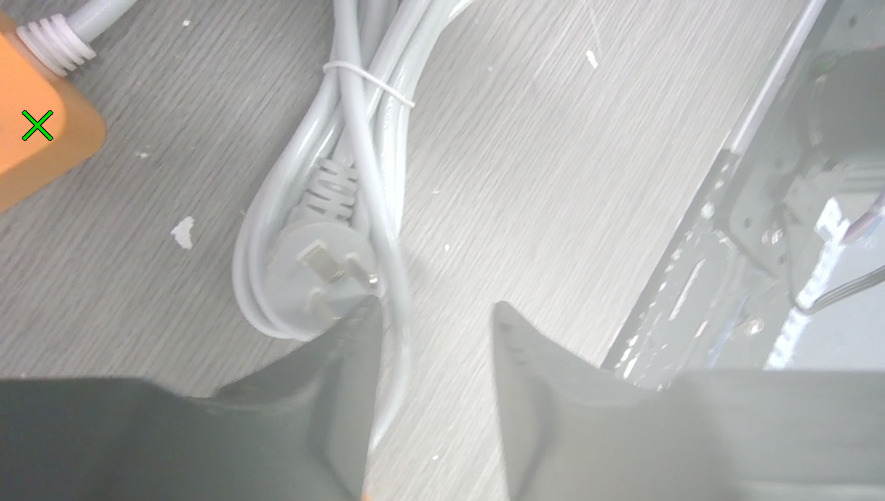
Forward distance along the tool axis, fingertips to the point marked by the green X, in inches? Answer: Measured along the approach axis, the fingertips are short of the point marked by the green X by 0.5 in.
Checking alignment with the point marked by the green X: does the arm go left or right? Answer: Relative to the end effector, the point marked by the green X falls on the left.
